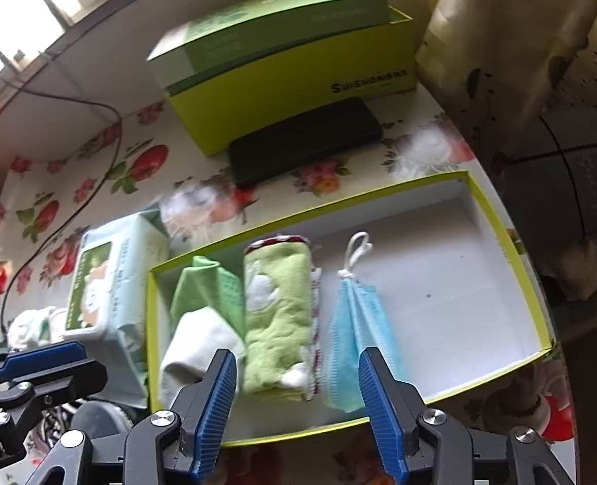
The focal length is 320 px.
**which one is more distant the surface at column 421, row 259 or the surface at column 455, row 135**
the surface at column 455, row 135

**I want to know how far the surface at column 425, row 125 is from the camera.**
0.307 m

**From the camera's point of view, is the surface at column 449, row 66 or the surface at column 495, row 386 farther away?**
the surface at column 449, row 66

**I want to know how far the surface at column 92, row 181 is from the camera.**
0.433 m

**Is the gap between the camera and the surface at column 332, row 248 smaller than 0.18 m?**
no

